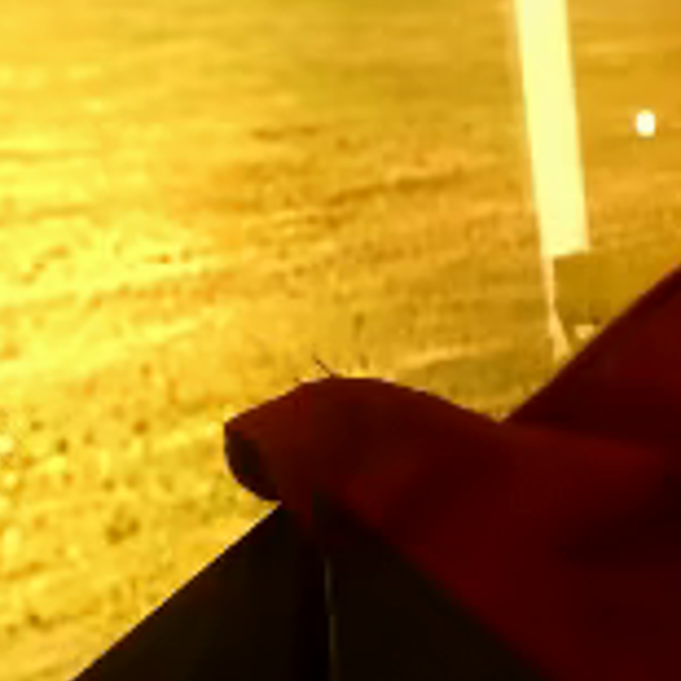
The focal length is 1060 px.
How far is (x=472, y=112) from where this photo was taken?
0.619 ft

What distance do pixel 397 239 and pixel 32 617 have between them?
0.085 meters

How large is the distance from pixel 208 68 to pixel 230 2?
11 millimetres

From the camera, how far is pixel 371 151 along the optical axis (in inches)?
6.97

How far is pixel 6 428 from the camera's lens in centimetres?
14.5

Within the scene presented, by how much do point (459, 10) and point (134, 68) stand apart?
0.206ft

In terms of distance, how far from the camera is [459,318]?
19.0 centimetres

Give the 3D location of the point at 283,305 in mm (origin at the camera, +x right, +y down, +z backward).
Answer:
(-9, -6, -169)

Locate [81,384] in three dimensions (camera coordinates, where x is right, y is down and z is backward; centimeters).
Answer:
(-3.7, 0.6, -15.1)

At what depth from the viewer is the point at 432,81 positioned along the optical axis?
183 millimetres

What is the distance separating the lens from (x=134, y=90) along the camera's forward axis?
0.153 metres

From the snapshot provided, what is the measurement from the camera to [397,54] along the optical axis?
0.179 meters

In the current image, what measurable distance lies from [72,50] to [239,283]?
0.139ft

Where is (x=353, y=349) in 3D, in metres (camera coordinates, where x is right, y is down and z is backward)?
(0.002, 0.001, -0.177)

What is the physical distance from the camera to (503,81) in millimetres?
192

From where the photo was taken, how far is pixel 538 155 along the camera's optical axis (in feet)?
0.649

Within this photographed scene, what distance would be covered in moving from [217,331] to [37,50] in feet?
0.160
